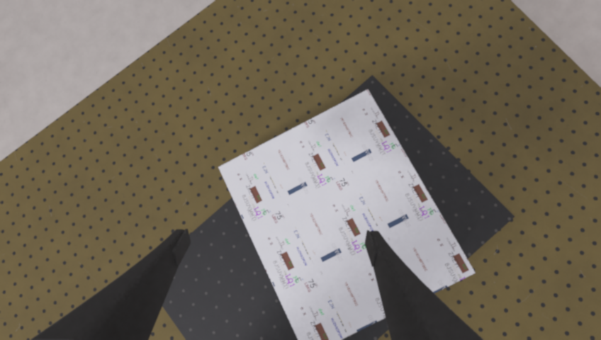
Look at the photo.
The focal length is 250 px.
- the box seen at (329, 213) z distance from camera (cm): 22.7
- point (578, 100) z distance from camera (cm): 26.6
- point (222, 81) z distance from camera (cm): 30.2
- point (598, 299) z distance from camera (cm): 24.3
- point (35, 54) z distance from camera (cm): 115.4
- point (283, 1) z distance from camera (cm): 30.7
